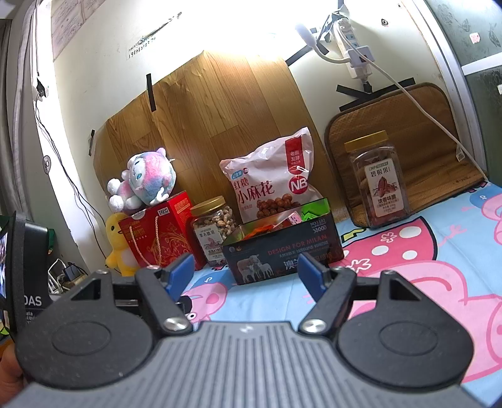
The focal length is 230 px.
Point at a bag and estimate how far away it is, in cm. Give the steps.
Location: (271, 180)
Opposite edges: (235, 193), (313, 162)
Apparent size = √((313 − 235)² + (193 − 162)²) = 84 px
True size ≈ 19.7 cm
Depth = focal length × true size / apparent size = 230 × 19.7 / 84 = 53.9 cm
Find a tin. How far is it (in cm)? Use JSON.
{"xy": [282, 254], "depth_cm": 37.4}
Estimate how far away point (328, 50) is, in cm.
45.9
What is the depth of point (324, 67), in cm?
47.6
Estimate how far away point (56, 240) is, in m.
0.733
